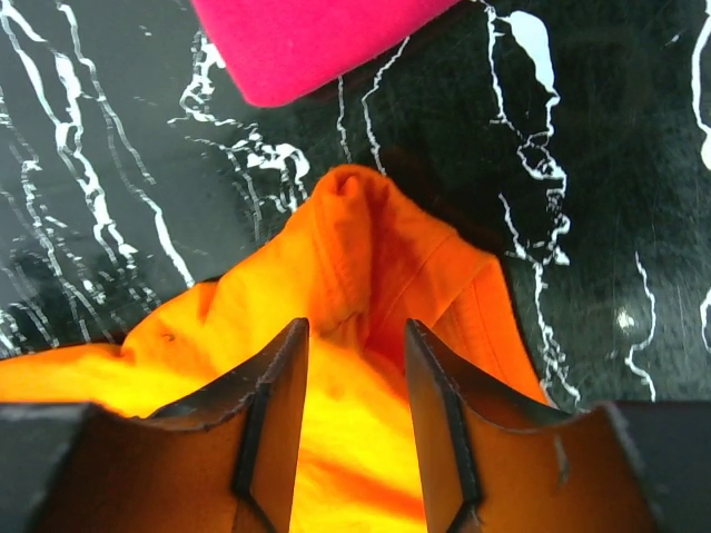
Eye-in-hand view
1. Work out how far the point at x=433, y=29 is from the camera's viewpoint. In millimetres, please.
about 145 mm
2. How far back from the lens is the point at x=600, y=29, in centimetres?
about 12.6 cm
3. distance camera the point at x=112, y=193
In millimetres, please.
about 244 mm
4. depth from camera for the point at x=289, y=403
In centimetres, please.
about 10.4 cm
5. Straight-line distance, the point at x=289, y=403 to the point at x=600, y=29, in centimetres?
about 13.6 cm
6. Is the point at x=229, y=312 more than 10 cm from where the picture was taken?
yep
